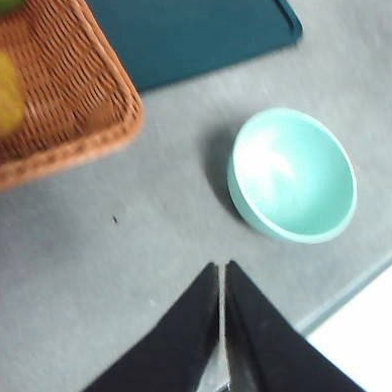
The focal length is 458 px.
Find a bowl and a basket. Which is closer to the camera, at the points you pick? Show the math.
Bowl: at (293, 176), depth ≈ 45.8 cm
Basket: at (14, 115), depth ≈ 31.6 cm
Compare the depths: 31.6 < 45.8
Closer: basket
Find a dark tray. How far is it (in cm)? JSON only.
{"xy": [180, 7], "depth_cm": 47.9}
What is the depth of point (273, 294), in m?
0.40
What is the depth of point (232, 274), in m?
0.11
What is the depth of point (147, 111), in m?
0.42
